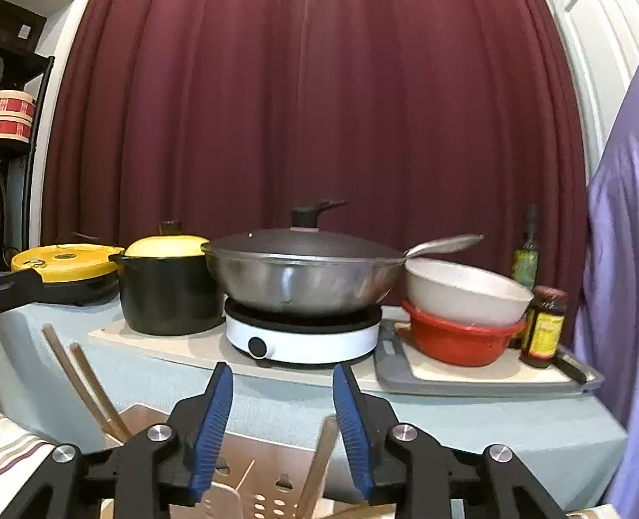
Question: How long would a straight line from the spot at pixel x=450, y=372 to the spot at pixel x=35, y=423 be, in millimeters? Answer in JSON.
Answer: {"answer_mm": 796}

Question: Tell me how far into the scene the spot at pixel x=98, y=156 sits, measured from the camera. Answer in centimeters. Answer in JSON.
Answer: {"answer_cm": 90.3}

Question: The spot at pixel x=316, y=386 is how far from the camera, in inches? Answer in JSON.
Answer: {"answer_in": 16.5}

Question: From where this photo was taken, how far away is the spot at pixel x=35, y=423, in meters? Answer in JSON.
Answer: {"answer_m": 0.417}

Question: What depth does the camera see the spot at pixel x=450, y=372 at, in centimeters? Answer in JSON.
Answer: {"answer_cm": 43.3}

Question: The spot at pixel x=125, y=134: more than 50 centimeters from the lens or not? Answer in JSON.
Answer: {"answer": true}

